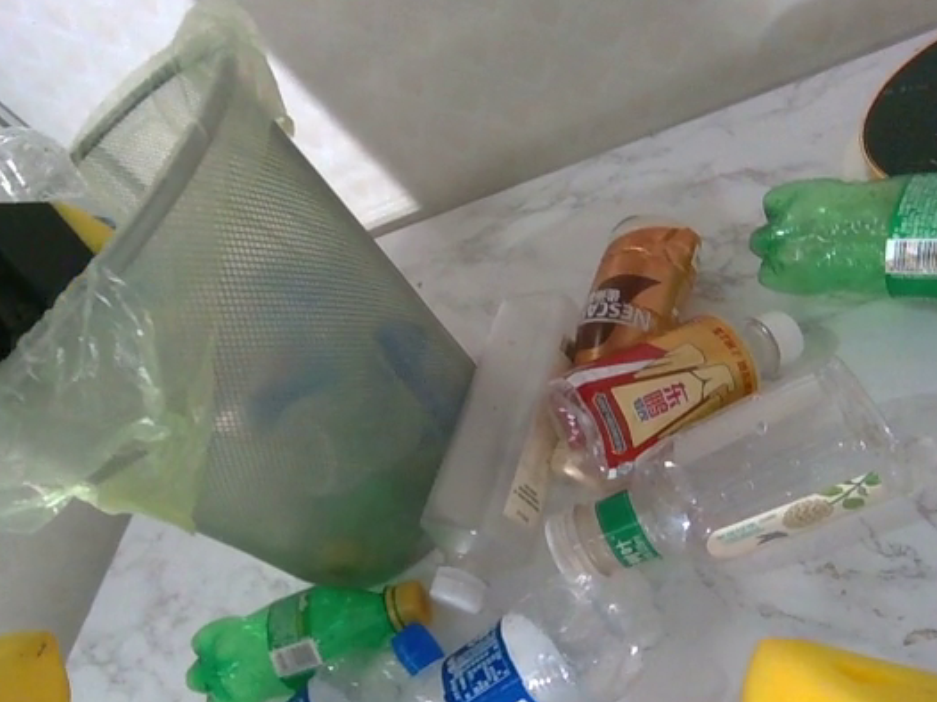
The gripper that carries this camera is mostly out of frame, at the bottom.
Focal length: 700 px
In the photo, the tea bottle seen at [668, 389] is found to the right of the gripper.
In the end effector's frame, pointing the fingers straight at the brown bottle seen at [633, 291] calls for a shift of 13 centimetres right and 4 centimetres down.
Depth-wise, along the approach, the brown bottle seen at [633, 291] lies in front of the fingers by 33 centimetres.
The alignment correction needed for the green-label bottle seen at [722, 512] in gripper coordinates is 14 centimetres right and 11 centimetres down.
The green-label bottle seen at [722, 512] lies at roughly 32 centimetres from the camera.
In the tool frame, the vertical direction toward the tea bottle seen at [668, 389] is down.
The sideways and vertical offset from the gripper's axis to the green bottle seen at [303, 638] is 6 centimetres left and 24 centimetres down.
